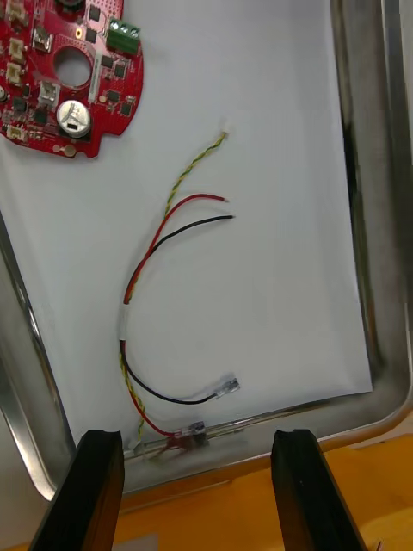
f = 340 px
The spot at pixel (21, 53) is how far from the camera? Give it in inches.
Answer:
6.6
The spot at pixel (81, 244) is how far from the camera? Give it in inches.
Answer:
8.1
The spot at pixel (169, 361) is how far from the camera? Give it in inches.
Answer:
8.9
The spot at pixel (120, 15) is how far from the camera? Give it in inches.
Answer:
7.1
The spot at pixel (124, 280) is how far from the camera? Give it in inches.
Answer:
8.4
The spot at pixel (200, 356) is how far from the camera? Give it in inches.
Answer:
9.0
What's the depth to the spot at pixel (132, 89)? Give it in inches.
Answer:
7.4
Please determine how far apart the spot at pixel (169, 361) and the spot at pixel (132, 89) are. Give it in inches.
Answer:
6.6
